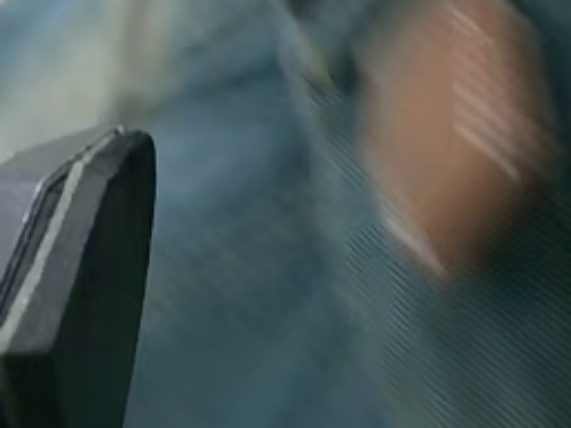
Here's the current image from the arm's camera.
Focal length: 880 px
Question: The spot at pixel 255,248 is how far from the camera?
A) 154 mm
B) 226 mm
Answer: B)

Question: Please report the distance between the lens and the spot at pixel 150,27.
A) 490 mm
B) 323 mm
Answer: B)

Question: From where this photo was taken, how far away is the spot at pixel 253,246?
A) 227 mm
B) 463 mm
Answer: A)

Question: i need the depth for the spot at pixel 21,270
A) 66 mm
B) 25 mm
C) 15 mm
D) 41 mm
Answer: A)

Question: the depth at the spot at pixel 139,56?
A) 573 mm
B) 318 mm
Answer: B)

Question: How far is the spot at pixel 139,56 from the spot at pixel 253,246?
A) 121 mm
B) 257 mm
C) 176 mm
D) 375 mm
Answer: A)

